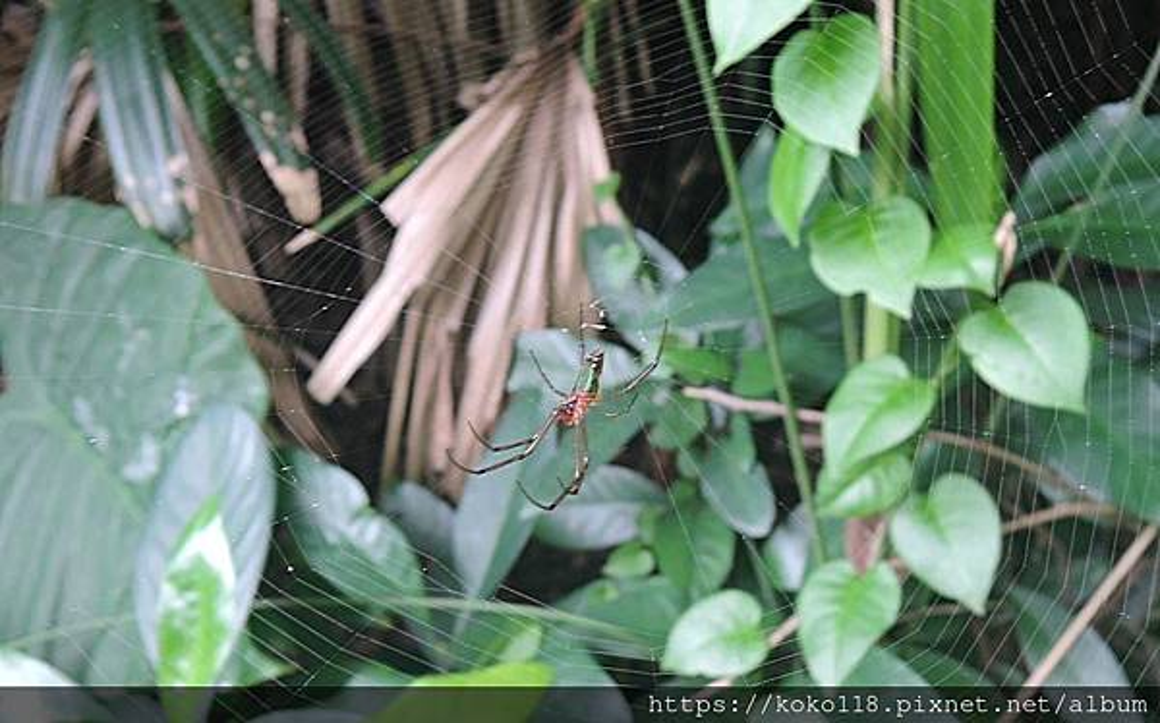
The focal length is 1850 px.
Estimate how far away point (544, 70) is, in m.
1.384
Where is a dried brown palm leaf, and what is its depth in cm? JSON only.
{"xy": [480, 260], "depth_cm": 137.1}
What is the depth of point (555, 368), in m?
1.328
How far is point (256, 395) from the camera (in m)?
1.259
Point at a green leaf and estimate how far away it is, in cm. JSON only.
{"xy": [188, 495], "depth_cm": 120.5}
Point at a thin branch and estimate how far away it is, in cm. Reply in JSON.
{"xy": [1087, 613], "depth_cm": 121.4}
